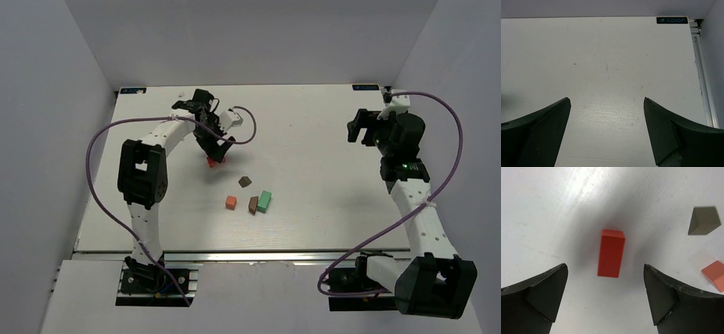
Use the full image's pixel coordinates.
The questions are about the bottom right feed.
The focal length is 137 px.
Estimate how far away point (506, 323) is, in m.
0.066
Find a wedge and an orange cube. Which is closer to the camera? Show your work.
Wedge: pixel (704, 220), depth ≈ 17.1 cm
Orange cube: pixel (715, 275), depth ≈ 20.0 cm
Depths: 17.1 < 20.0
Answer: wedge
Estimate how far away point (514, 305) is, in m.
0.068
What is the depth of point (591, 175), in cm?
16.0
